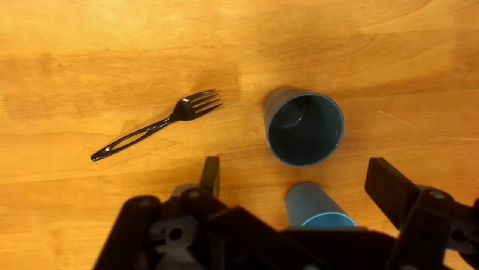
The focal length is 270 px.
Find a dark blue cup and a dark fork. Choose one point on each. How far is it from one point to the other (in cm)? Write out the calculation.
Dark blue cup: pixel (303, 114), depth ≈ 34.5 cm
Dark fork: pixel (187, 111), depth ≈ 32.8 cm
Offset in the image plane ≈ 14.3 cm
Depth offset = 34.5 - 32.8 = 1.7 cm
Total distance = √(offset in the image plane² + depth offset²) = √(14.3² + 1.7²) = 14.4 cm
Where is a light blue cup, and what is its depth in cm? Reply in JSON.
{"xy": [313, 210], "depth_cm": 31.6}
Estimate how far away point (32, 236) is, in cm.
37.8
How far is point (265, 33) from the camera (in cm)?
31.0
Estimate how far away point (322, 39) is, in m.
0.318
